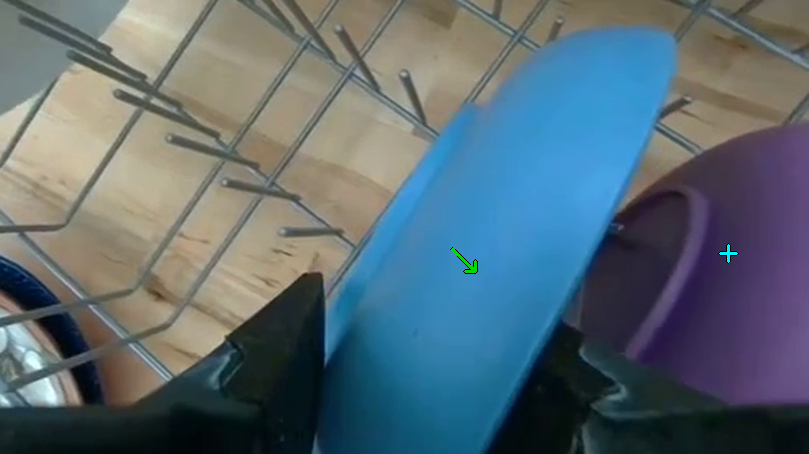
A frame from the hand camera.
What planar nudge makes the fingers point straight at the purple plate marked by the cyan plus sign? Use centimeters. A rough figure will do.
8 right, then 0 up
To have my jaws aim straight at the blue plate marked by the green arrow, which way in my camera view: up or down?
up
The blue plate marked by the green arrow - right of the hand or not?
Yes
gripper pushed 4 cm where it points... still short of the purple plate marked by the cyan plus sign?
No
